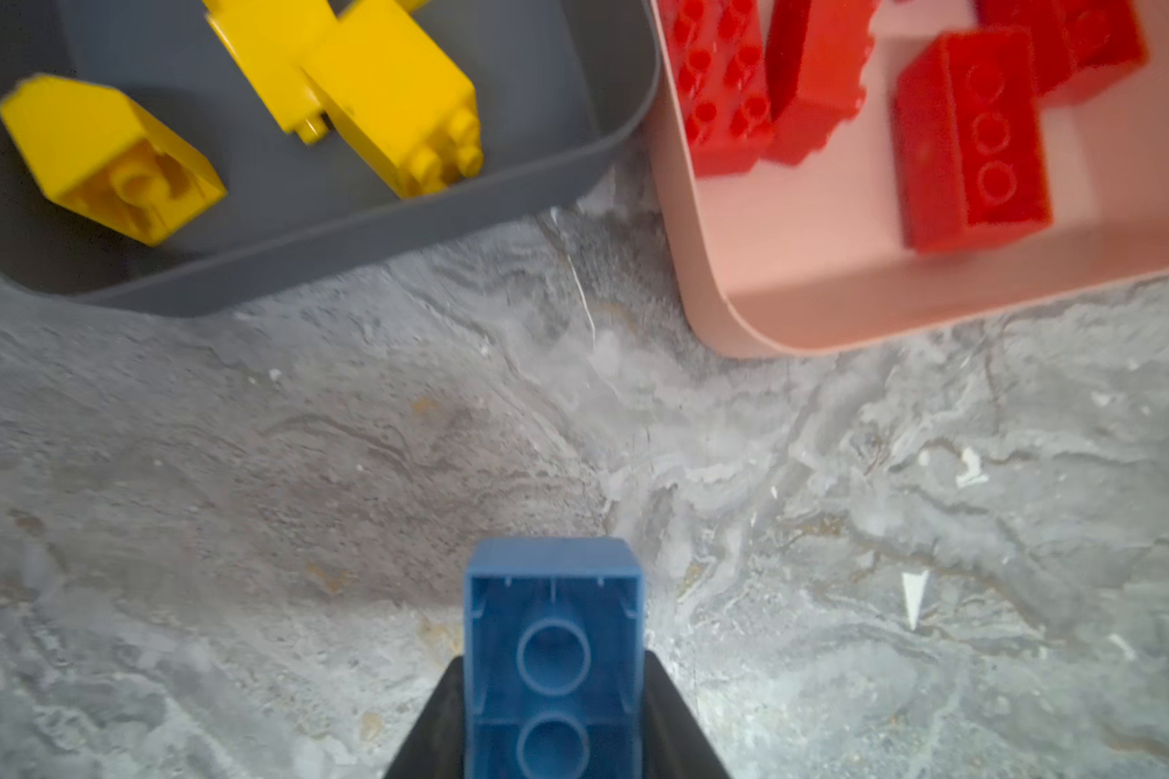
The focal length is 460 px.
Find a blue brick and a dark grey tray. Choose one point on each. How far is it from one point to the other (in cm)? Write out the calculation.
Blue brick: at (553, 594), depth ≈ 8.0 cm
Dark grey tray: at (558, 63), depth ≈ 16.6 cm
Offset across the image ≈ 15.1 cm
Depth offset = 16.6 − 8.0 = 8.6 cm
Distance = √(offset across the image² + depth offset²) = √(15.1² + 8.6²) = 17.4 cm
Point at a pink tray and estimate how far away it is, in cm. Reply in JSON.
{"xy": [802, 278], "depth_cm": 16.8}
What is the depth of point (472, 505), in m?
0.157
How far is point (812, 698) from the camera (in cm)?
16.0
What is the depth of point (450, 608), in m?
0.155
